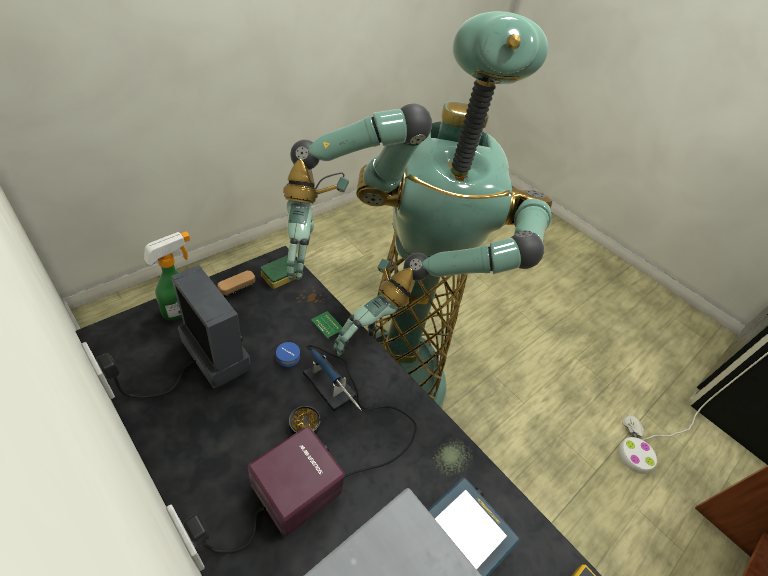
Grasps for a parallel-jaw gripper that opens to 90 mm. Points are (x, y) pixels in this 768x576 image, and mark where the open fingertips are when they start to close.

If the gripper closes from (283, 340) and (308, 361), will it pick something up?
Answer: No

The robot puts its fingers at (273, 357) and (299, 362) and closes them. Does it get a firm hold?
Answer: Yes

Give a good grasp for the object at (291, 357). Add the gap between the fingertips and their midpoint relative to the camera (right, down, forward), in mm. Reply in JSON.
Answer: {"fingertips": [[272, 357], [303, 355]], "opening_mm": 71, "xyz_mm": [-223, 159, 1090]}

